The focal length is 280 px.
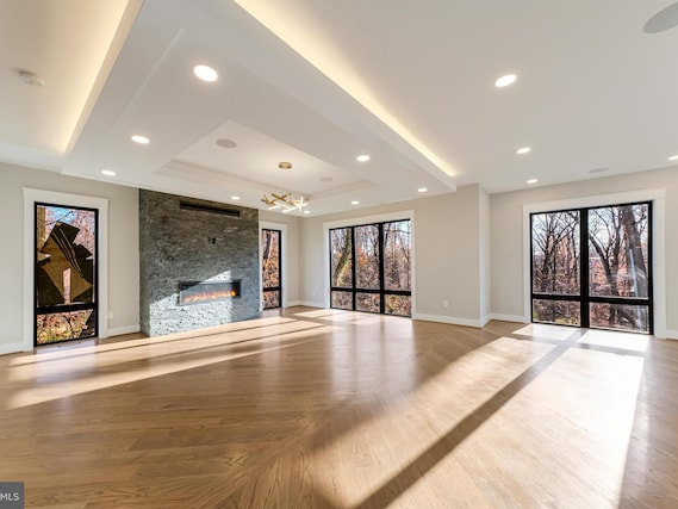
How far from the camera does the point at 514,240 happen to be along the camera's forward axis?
611 cm

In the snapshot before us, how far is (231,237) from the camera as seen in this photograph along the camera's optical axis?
627cm

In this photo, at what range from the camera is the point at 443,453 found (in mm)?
1997

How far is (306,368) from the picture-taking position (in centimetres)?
346

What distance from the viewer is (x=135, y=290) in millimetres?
5154

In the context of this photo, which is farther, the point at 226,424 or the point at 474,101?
the point at 474,101

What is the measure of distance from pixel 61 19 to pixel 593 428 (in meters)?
4.82

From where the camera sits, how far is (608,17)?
190 centimetres

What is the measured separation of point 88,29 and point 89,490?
2954 millimetres

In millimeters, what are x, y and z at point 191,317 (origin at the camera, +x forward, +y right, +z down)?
(5463, -2985, 1263)

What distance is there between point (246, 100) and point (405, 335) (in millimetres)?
4345

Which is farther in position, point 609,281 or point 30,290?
point 609,281

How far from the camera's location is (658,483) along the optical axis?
1784 millimetres

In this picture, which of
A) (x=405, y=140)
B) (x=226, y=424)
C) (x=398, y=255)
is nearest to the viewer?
(x=226, y=424)

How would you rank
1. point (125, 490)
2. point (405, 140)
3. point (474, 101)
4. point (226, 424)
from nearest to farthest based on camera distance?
1. point (125, 490)
2. point (226, 424)
3. point (474, 101)
4. point (405, 140)

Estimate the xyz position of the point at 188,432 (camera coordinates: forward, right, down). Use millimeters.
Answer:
(2148, -1193, 1397)

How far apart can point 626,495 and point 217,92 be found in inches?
145

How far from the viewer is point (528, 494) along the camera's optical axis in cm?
167

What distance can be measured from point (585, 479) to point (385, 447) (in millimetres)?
1182

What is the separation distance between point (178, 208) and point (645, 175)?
836cm

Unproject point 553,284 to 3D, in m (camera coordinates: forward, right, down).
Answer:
(5.84, 4.19, 0.59)

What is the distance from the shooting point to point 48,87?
7.83ft

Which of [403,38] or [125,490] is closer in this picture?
[125,490]
